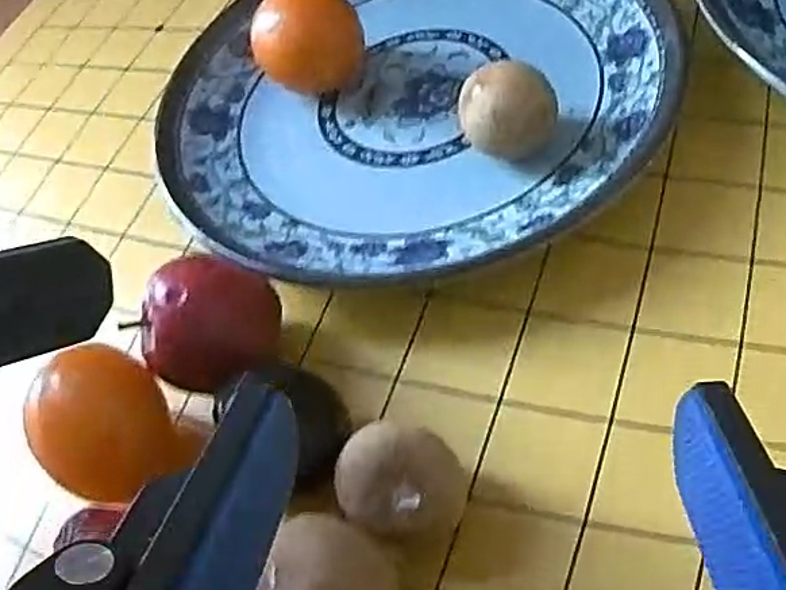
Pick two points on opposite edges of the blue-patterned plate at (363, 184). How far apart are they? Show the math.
Physical span: about 14.5 cm
Edge pixels: (164, 185), (675, 15)
Span in the image = sqrt((675 - 164)^2 + (185 - 15)^2) = 539 px
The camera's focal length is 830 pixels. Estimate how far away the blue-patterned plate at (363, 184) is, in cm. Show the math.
Depth = focal length * physical span / span in the image = 830 * 14.5 / 539 = 22.3 cm
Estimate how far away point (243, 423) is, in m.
0.102
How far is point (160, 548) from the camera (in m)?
0.077
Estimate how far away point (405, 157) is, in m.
0.216
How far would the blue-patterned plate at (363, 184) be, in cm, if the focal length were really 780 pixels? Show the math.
Depth = focal length * physical span / span in the image = 780 * 14.5 / 539 = 21.0 cm
